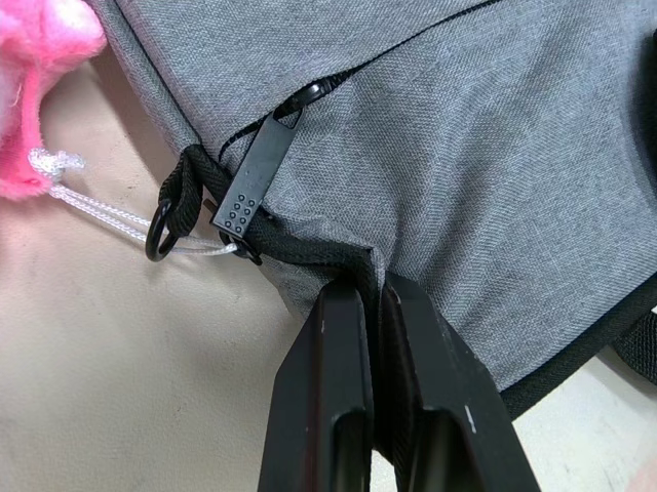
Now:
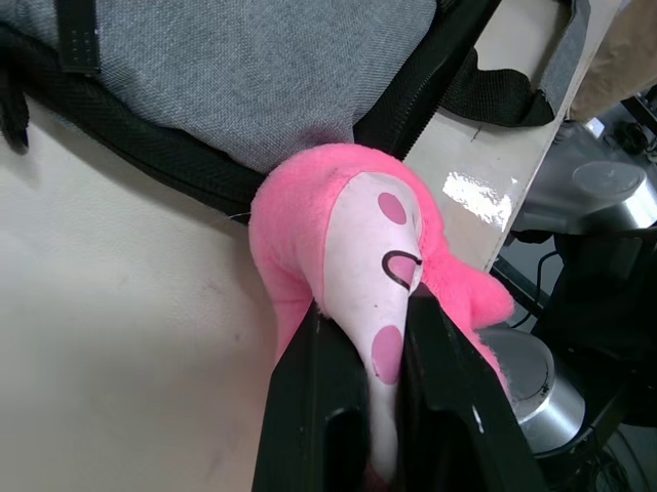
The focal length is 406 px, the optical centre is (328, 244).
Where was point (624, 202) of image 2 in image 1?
out of view
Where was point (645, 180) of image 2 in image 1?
out of view
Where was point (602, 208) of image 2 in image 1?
out of view
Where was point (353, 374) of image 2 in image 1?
on the gripper
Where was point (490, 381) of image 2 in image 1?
on the gripper
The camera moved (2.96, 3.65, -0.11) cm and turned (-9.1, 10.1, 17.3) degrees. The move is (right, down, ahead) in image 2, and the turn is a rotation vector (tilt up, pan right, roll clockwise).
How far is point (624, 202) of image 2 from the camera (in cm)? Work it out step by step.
Match in image 1: out of view, so can't triangulate
Depth ≈ 37.9 cm
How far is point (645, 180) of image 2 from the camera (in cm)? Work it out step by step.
Match in image 1: out of view, so can't triangulate
Depth ≈ 38.8 cm
